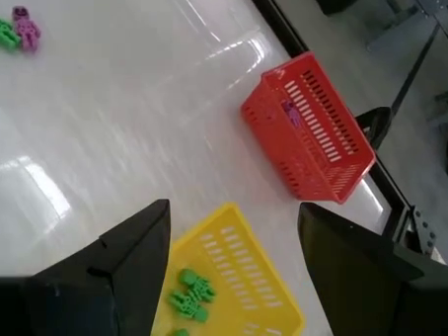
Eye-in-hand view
Before grasping the tiny purple trinket at (25, 28), what lateral and vertical alignment move is needed?

150 millimeters to the left and 64 millimeters up

need to line the fingers up with the red basket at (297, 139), which way, left or right?

right

how far forward must the claw go to be level with the tiny purple trinket at (25, 28)

171 millimeters

